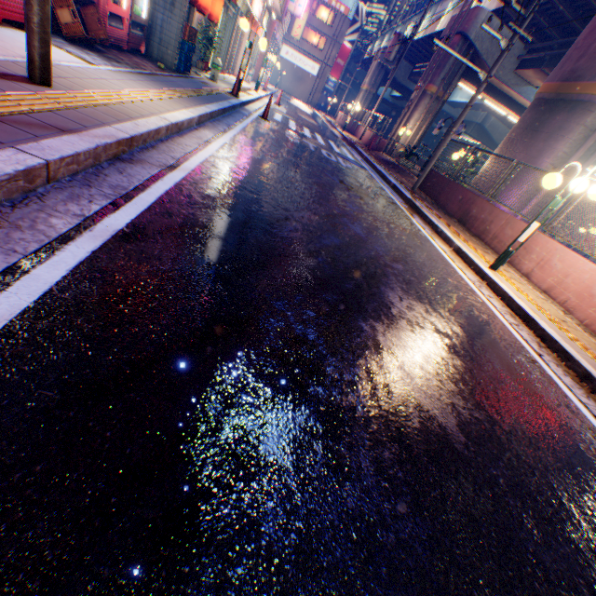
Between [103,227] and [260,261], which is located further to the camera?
[260,261]

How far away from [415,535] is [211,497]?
1008 millimetres

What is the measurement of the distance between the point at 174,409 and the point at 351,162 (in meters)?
13.3

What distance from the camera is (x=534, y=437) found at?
100 inches

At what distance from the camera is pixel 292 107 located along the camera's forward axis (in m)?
26.0

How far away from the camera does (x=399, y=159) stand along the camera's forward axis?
795 inches

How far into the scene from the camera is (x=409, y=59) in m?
34.6

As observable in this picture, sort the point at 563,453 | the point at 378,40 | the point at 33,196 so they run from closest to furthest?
the point at 33,196
the point at 563,453
the point at 378,40

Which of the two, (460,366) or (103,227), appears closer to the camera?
(103,227)

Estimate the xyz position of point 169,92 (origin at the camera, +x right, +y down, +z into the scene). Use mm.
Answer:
(-2614, -4161, 6039)

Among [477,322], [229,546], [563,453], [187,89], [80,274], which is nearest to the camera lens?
[229,546]

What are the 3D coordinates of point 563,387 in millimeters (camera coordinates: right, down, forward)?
(3276, 1107, 3672)

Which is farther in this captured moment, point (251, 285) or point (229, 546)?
point (251, 285)

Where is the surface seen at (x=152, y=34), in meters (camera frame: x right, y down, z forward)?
(-4.15, -7.49, 8.48)

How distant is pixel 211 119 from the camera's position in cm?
679

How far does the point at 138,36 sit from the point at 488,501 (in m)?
11.6

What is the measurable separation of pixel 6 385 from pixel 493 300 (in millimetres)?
6253

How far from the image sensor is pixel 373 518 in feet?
4.65

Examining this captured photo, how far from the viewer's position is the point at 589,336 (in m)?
5.52

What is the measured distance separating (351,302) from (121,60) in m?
8.01

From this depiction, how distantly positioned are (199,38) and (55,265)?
550 inches

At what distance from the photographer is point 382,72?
37.0 metres

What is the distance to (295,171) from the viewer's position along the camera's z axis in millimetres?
6535
